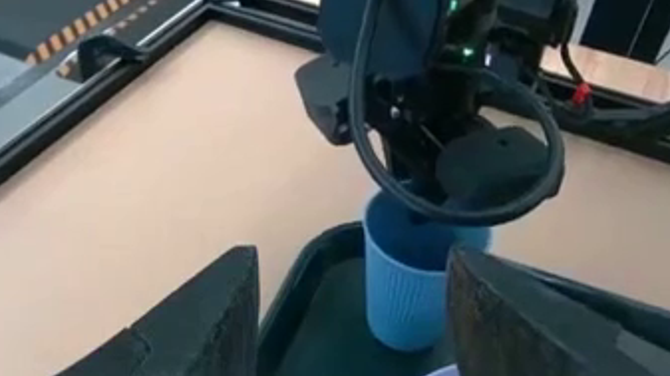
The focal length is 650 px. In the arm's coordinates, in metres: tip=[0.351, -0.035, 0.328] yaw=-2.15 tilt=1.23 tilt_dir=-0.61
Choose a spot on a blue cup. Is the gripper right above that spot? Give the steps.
Blue cup: pixel (406, 281)
Where the gripper would land: below the image
Error right in the image ≈ 0.088 m
Error up in the image ≈ 0.215 m
Image right, in the arm's axes = (cos(yaw), sin(yaw)) = (cos(-2.15), sin(-2.15)) = (-0.547, -0.837)
Image up, in the arm's axes = (-sin(yaw), cos(yaw)) = (0.837, -0.547)
Move = error right * image right + error up * image up = 0.088 * (-0.547, -0.837) + 0.215 * (0.837, -0.547) = (0.132, -0.191) m
Target = tip + move = (0.351, -0.035) + (0.132, -0.191) = (0.483, -0.226) m
Distance to move = sqrt(0.132^2 + (-0.191)^2) = 0.232 m
Lined up (within 0.02 m)? 0.232 >= 0.02, so no
